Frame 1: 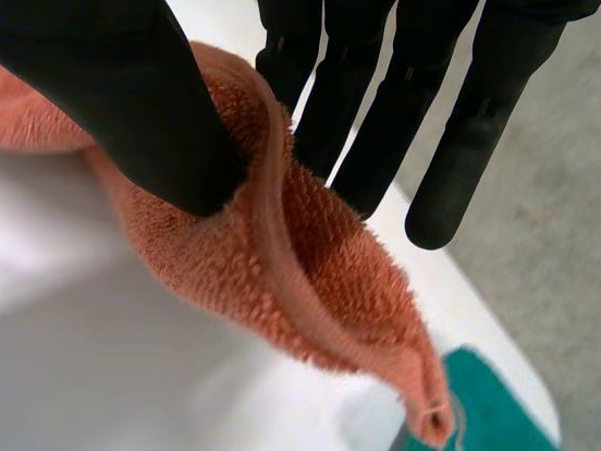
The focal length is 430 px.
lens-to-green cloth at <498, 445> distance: 0.30 m
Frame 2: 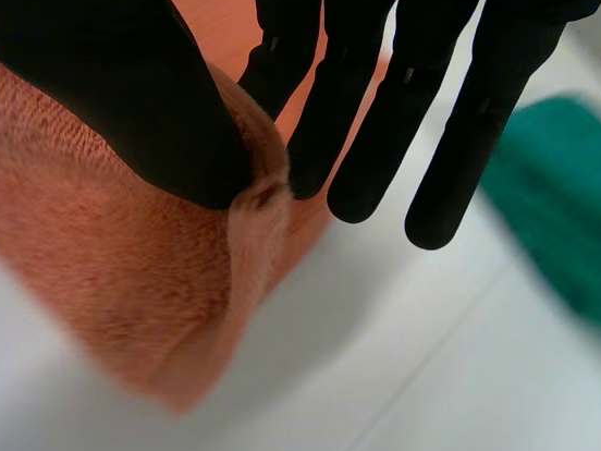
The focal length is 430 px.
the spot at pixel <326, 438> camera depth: 0.22 m
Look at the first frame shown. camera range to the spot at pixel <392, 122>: 0.13 m
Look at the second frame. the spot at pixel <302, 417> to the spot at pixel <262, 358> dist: 0.04 m
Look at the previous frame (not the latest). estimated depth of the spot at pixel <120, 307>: 0.20 m
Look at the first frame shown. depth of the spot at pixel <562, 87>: 0.49 m
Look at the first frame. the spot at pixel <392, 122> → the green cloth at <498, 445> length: 0.28 m
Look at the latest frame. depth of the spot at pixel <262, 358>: 0.22 m
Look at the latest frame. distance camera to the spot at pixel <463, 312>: 0.27 m
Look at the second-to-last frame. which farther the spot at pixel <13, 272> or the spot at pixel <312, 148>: the spot at pixel <13, 272>
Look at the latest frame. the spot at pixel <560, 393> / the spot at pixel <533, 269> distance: 0.08 m
